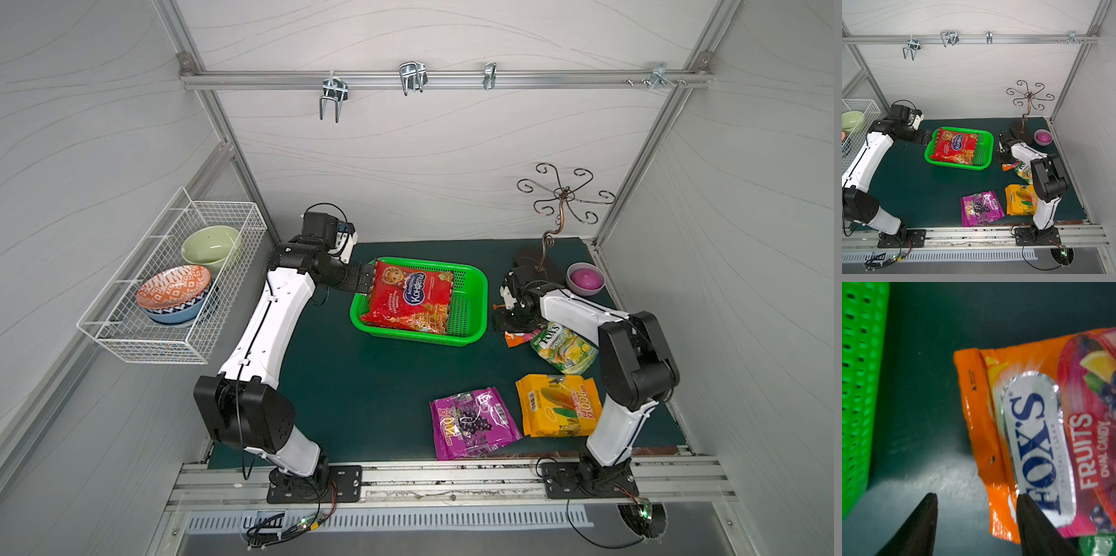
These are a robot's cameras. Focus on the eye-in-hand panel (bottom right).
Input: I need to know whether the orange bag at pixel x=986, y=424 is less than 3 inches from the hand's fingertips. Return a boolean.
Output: True
